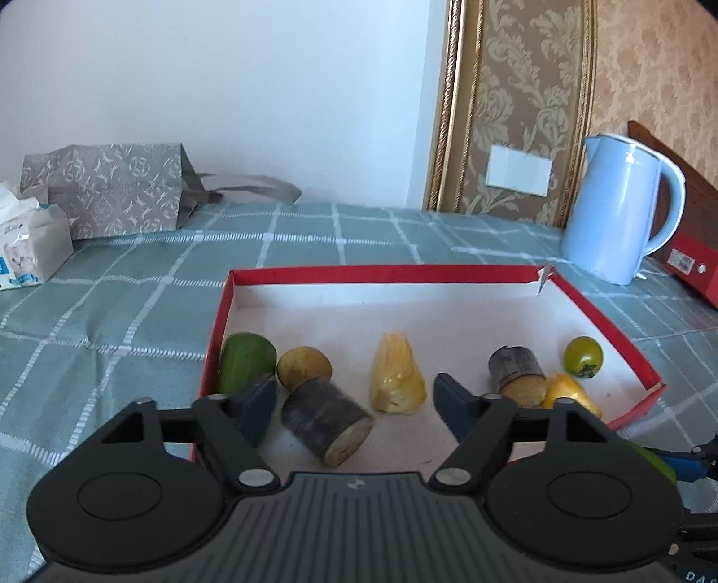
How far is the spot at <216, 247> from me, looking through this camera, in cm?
37.1 centimeters.

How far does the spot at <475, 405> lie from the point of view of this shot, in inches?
4.0 inches.

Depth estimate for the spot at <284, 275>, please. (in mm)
270 millimeters.

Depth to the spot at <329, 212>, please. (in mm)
514 millimeters.

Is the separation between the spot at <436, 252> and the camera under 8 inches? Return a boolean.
False

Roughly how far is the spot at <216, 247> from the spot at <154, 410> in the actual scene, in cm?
32.2 centimeters.

